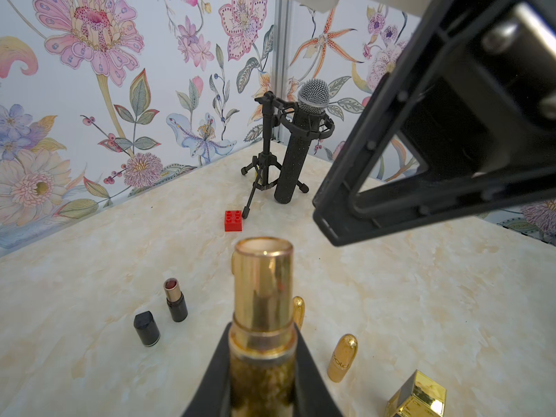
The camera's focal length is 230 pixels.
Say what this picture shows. A gripper holds a gold cylindrical object above a cream marbled surface with lipstick, a red brick, a microphone on a stand and other small items, in front of floral walls.
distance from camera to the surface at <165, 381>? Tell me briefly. It's about 25.1 cm away.
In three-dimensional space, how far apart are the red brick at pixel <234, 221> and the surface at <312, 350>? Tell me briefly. About 23.3 cm apart.
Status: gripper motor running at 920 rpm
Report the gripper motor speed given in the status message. The gripper motor is running at 920 rpm.
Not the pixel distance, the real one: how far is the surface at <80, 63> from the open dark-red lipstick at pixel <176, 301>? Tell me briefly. About 40.2 cm, straight-line.
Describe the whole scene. A cream, marbled surface meets two white walls covered in colourful flowers, with a microphone on a small black tripod stand near the corner. A small red toy brick, an open lipstick, its black cap and several shiny gold items are spread over the surface. In the foreground, dark gripper fingers hold a gold cylindrical object, and a large black piece of hardware fills the upper right.
